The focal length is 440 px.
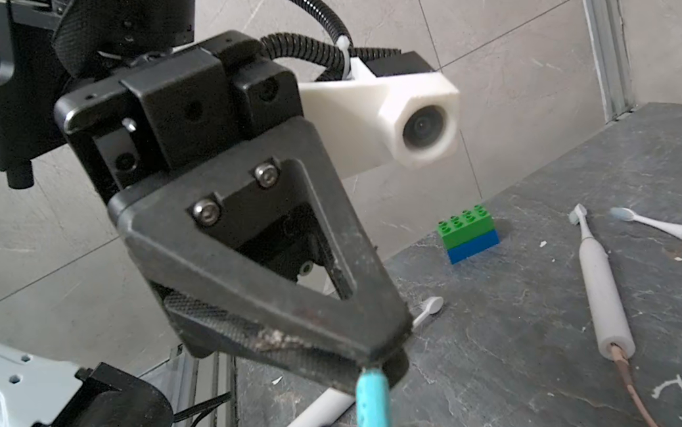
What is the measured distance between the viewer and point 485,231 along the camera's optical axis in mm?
516

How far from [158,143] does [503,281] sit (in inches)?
16.00

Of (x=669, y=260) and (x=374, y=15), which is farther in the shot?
(x=374, y=15)

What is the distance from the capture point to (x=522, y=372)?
1.176 ft

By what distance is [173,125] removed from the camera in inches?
5.29

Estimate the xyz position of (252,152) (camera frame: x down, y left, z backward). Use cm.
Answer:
(-1.8, 2.8, -14.2)

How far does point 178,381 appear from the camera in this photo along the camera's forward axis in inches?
23.21

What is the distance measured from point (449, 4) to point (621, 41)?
298 millimetres

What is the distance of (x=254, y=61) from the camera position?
14.8 centimetres

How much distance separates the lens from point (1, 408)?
29.7 centimetres

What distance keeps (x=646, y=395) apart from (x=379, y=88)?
0.929 ft

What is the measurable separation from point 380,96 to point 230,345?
105 mm

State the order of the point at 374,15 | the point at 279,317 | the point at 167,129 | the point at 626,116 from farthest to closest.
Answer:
1. the point at 626,116
2. the point at 374,15
3. the point at 167,129
4. the point at 279,317

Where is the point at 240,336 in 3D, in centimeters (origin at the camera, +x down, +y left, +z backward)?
(3.0, 2.7, -12.2)

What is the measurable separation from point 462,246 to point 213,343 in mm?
428

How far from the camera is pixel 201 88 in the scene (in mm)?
136

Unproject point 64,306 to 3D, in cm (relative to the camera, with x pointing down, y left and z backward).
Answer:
(11.4, 36.4, -62.0)

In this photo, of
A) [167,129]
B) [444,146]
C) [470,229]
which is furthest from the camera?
[470,229]

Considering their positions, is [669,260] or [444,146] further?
[669,260]

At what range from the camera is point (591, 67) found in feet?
2.271

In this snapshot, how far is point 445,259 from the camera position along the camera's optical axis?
54.5 centimetres

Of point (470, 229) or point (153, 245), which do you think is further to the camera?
point (470, 229)

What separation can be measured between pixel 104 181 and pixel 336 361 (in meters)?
0.088
